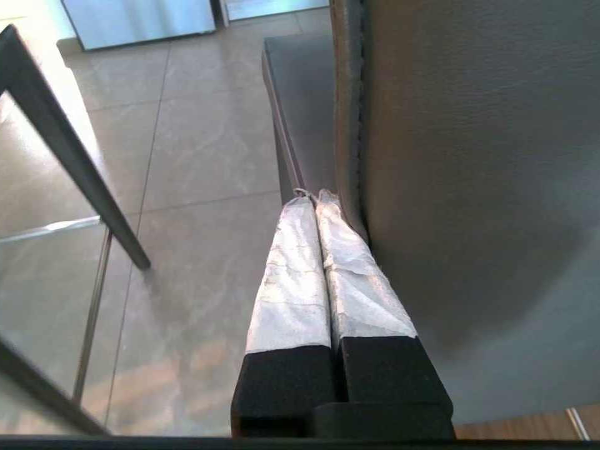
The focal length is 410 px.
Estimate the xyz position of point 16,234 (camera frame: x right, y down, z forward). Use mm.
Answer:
(-799, 25, 1096)

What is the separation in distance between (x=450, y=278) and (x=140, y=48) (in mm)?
2156

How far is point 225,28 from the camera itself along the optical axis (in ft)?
6.612

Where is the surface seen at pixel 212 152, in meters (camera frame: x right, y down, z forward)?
(-0.286, -0.239, 1.319)

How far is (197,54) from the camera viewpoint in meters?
1.845

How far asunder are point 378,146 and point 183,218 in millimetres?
1065

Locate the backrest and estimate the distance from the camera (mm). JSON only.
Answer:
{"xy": [507, 187], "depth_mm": 110}

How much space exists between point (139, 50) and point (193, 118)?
73.5 cm

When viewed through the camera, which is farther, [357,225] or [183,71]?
[183,71]

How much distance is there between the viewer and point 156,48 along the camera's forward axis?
1.916 metres

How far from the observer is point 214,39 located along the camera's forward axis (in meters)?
1.936

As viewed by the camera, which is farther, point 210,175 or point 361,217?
point 210,175

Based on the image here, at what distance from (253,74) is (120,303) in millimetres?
1116

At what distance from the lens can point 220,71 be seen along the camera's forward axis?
1.713 meters

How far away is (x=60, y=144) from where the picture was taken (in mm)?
689

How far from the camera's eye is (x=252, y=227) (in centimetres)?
106.7

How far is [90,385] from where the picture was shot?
79.7 centimetres

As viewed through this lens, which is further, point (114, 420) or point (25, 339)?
point (25, 339)
